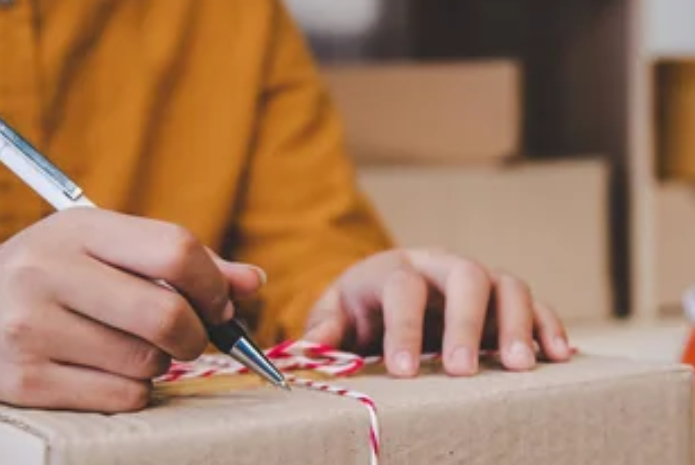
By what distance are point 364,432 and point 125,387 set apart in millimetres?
93

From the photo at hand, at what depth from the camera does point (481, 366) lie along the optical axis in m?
0.72

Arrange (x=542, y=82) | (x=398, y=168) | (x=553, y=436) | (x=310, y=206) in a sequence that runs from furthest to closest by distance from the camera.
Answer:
(x=542, y=82), (x=398, y=168), (x=310, y=206), (x=553, y=436)

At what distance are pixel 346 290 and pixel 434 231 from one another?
1473mm

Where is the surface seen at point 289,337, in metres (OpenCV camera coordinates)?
(-0.04, 0.07, 1.10)

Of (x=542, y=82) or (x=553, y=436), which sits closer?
(x=553, y=436)

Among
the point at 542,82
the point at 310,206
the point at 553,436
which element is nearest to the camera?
the point at 553,436

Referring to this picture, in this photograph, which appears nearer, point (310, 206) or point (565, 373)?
point (565, 373)

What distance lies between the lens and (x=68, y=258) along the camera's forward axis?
2.14ft

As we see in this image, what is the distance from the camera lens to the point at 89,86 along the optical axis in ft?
3.92

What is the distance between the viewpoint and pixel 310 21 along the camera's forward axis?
109 inches

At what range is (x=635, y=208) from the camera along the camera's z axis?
256cm

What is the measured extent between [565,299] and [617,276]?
16 cm

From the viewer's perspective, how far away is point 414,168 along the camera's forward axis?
236cm

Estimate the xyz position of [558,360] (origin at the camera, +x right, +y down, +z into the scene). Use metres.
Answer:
(0.10, 0.06, 0.73)

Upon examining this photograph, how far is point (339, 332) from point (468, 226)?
62.3 inches

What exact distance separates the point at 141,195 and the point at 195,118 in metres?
0.08

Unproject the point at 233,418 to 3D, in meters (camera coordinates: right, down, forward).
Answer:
(-0.04, 0.07, 0.59)

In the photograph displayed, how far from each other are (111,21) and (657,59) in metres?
1.61

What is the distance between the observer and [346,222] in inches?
50.4

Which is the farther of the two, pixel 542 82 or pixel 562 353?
pixel 542 82

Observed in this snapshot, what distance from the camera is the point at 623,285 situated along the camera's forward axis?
2.64 m

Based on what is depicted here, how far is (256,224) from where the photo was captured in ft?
4.20
